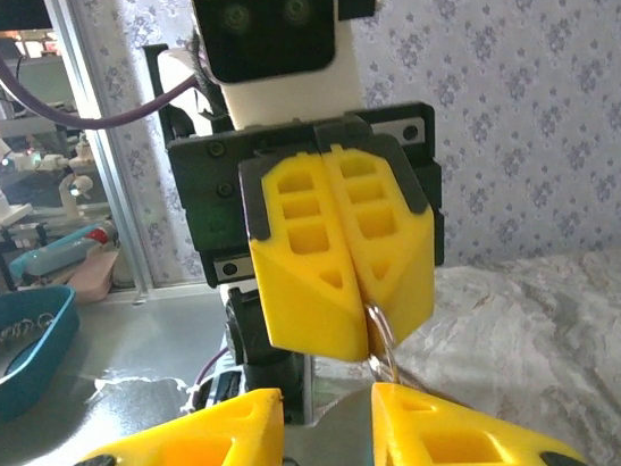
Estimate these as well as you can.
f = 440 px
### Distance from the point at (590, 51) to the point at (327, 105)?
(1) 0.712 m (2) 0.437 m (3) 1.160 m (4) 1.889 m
(1) 0.712 m

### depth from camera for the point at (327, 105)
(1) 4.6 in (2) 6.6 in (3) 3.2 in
(2) 6.6 in

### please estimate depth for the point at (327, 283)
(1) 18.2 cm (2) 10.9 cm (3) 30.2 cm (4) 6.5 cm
(2) 10.9 cm

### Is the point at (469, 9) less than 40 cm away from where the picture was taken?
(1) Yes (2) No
(2) No

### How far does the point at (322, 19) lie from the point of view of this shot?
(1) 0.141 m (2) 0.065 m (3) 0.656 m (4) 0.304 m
(1) 0.141 m

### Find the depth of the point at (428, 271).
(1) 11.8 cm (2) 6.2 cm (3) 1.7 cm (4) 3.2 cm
(1) 11.8 cm

